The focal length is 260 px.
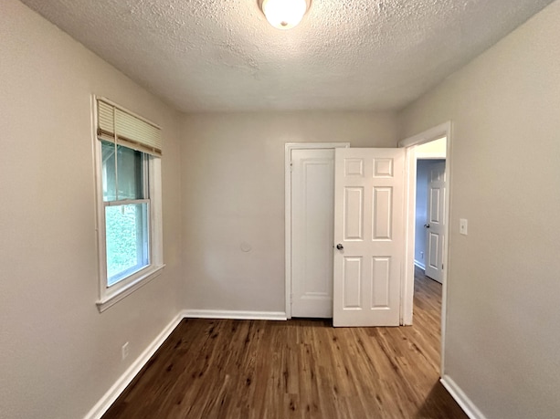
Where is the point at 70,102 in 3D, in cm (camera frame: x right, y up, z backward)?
(-120, 61, -148)

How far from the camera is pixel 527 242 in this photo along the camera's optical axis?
1.34 m

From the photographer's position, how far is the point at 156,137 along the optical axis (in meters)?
2.41

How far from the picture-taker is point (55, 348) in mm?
1387

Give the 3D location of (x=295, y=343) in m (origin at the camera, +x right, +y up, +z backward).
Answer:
(0.15, -1.31, -2.52)

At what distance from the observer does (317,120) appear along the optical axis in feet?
9.51

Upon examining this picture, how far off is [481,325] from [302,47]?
81.2 inches

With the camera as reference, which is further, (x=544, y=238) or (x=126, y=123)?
(x=126, y=123)

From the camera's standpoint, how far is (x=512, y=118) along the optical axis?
4.68 feet

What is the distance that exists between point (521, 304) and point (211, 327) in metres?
2.62

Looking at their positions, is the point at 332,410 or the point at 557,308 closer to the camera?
the point at 557,308

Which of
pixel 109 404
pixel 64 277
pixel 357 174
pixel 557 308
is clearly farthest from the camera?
pixel 357 174

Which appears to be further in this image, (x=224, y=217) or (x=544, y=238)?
(x=224, y=217)

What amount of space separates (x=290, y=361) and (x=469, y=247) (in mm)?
1670

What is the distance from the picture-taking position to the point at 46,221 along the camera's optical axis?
52.4 inches

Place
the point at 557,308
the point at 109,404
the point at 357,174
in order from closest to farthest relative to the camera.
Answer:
the point at 557,308 < the point at 109,404 < the point at 357,174

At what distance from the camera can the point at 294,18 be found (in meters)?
1.17

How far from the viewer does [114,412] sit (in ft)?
5.62

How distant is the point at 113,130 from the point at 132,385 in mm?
1892

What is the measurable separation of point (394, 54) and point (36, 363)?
8.68 ft

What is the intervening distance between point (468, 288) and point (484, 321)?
22 cm

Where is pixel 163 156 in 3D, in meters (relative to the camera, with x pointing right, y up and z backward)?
(-1.17, 0.53, -2.61)

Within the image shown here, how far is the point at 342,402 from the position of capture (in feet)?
5.98
